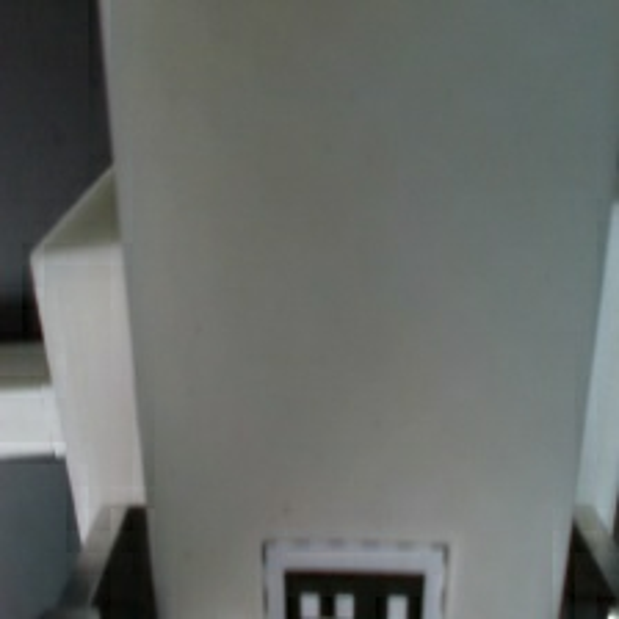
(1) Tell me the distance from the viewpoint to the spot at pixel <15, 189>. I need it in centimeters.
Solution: 21.9 cm, roughly.
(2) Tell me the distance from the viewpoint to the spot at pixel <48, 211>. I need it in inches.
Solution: I'd estimate 8.8 in.
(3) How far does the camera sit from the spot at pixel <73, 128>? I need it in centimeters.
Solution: Roughly 21.4 cm from the viewpoint.
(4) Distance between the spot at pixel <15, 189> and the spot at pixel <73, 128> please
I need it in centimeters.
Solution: They're about 3.6 cm apart.
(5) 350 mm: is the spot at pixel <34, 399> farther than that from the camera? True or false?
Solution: False
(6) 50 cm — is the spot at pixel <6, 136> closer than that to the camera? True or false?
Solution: True
